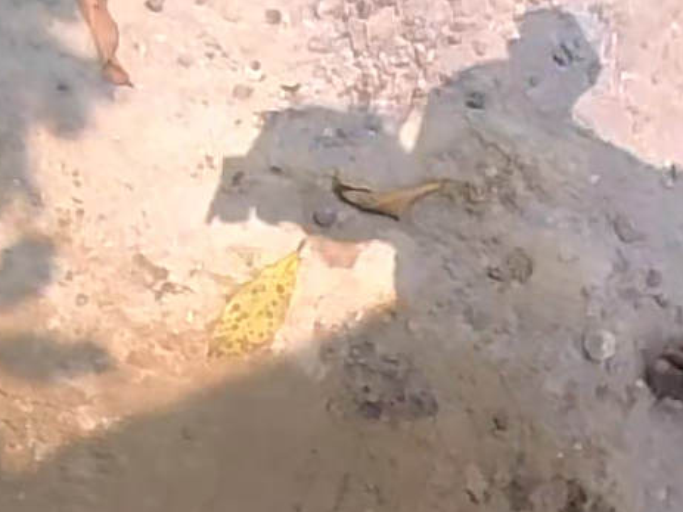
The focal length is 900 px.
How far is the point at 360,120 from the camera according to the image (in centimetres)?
134.2

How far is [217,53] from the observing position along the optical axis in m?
1.379

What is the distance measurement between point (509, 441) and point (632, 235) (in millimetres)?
351

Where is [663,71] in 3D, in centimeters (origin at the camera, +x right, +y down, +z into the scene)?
(46.5, -26.4, 138.1)

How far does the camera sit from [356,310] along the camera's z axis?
3.990ft

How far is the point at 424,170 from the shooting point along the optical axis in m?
1.301

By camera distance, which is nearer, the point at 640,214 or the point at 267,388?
the point at 267,388

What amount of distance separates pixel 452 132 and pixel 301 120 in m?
0.219

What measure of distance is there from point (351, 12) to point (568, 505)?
79.1cm

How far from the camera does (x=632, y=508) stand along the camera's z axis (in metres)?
1.137

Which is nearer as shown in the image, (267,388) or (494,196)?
(267,388)

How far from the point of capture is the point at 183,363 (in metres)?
1.146

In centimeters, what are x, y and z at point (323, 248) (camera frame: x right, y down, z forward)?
(-2.7, -0.7, 124.4)

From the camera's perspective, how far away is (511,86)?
135.6 centimetres

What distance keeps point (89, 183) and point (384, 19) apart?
1.699 ft

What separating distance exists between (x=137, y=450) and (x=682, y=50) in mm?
977

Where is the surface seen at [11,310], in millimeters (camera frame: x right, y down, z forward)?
(-440, 74, 1157)

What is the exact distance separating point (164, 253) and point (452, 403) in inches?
17.19

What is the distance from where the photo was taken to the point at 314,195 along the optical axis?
1.276 meters

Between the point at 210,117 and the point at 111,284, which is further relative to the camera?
the point at 210,117

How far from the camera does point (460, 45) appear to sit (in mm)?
1386
